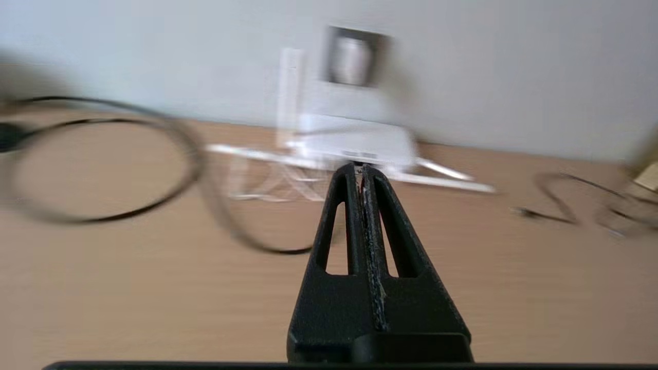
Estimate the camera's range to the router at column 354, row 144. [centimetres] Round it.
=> 56 cm
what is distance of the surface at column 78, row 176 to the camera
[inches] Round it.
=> 17 in
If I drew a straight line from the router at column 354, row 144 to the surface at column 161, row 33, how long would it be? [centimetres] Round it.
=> 34 cm
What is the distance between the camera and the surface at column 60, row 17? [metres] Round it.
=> 0.47 m
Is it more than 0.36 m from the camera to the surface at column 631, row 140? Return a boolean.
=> true
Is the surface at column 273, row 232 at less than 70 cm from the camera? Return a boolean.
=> true
